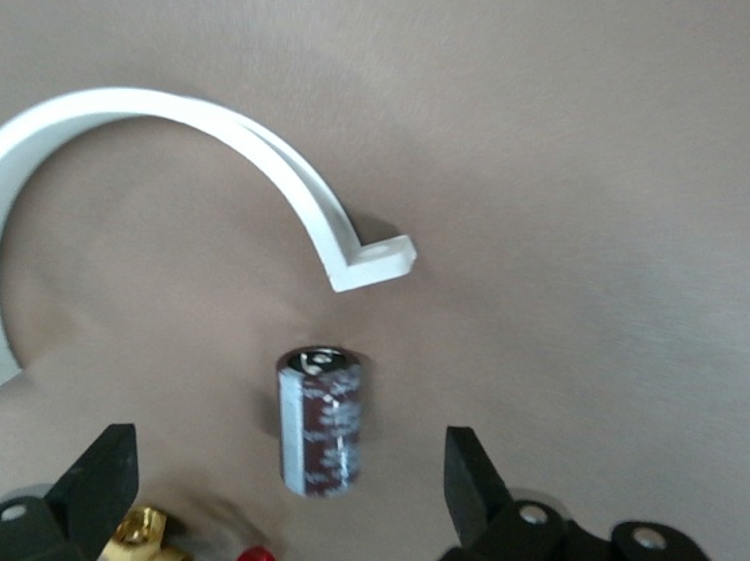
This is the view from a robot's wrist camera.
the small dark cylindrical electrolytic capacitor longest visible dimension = 5.3 cm
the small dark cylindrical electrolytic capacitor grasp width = 2.9 cm
